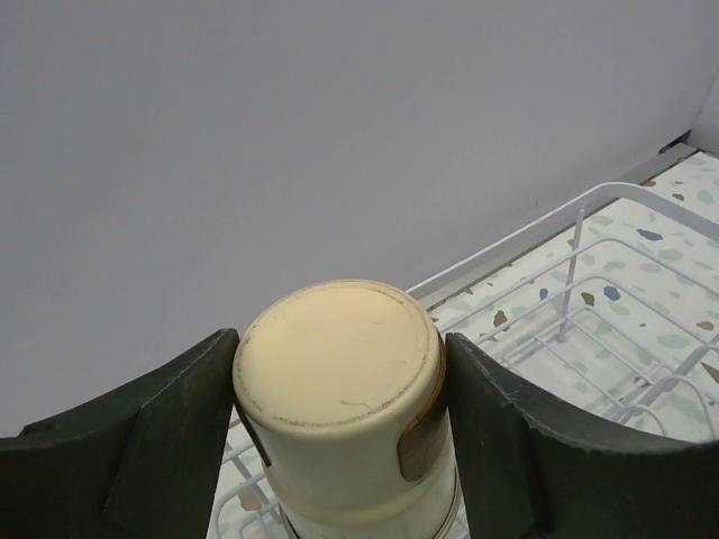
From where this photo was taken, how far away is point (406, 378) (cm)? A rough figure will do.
12 centimeters, roughly.

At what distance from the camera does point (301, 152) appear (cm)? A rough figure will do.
Close to 25 centimeters.

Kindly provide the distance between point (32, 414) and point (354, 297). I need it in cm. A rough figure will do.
About 23 centimeters apart.

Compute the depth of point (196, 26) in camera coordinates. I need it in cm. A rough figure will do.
Maybe 19 centimeters.

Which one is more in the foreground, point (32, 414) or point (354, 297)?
Point (354, 297) sits closer.

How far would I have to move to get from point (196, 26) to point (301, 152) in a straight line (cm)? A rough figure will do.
I'd say 8 centimeters.

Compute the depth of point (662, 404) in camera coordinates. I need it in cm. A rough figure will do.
Around 28 centimeters.

